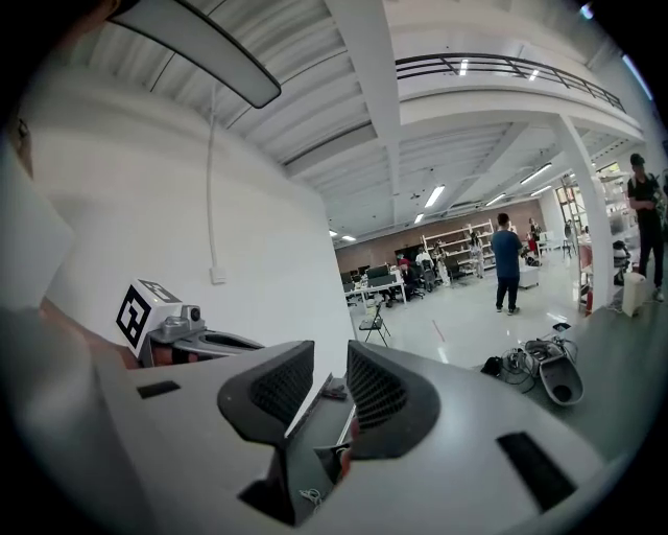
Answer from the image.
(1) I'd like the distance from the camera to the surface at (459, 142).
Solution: about 1.67 m
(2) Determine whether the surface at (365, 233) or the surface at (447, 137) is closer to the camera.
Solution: the surface at (447, 137)
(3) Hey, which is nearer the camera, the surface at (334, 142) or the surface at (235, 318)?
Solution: the surface at (235, 318)
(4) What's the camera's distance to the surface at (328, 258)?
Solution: about 2.36 m
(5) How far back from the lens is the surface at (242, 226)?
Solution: about 1.04 m
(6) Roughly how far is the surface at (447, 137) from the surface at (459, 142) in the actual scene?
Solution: about 0.34 m
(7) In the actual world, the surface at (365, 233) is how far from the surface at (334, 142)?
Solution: about 3.55 m
